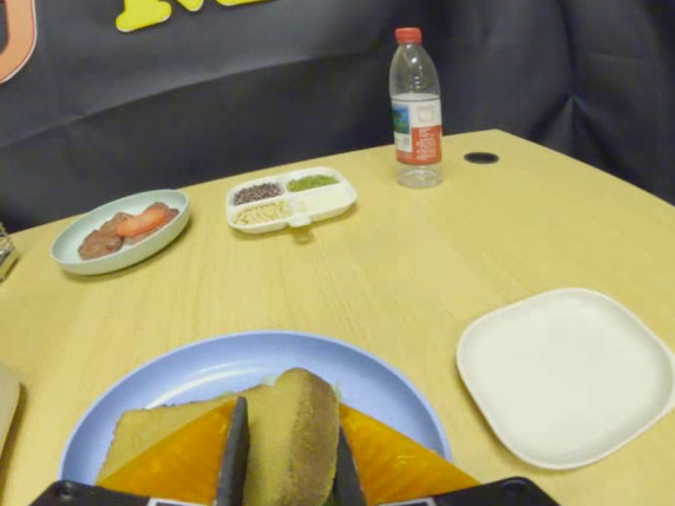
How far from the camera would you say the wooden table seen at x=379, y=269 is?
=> 0.349 m
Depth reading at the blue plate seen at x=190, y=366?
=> 0.233 m
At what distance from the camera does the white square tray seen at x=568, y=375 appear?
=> 0.198 m
